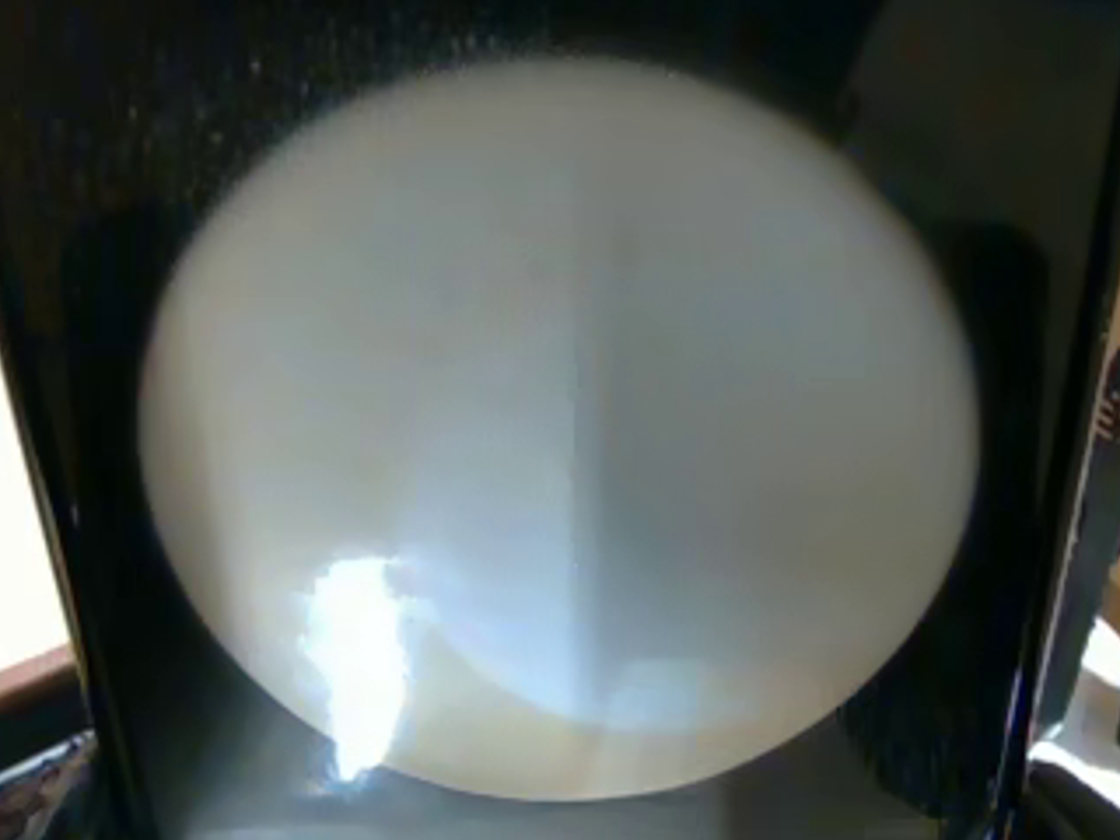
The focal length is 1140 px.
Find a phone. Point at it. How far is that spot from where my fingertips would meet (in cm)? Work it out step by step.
Where the fingertips would meet: pixel (576, 817), depth ≈ 9.5 cm
Phone: pixel (568, 484), depth ≈ 7.8 cm
Ahead = object depth − fingertip depth = 7.8 − 9.5 = -1.7 cm
Right of the fingertips ≈ 0.0 cm
Down from the fingertips ≈ -2.9 cm
Distance = √(ahead² + right² + down²) = √((-1.7)² + 0.0² + (-2.9)²) = 3.4 cm
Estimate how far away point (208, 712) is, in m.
0.08
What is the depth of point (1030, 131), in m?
0.07
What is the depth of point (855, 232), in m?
0.07
